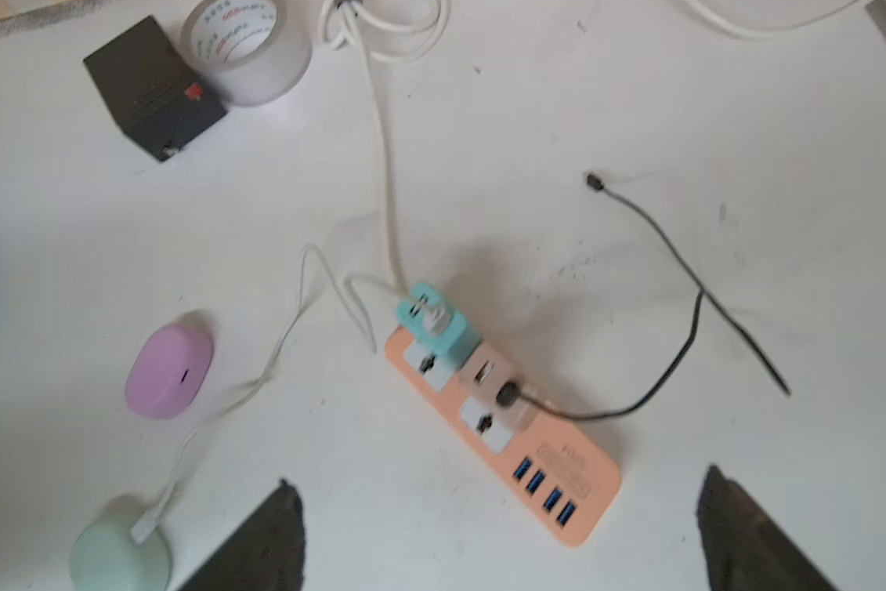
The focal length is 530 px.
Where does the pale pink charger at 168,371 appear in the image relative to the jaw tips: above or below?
above
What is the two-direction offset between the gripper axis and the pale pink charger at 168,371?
23.5 cm left, then 16.9 cm down
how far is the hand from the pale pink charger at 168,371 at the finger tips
36.5 cm
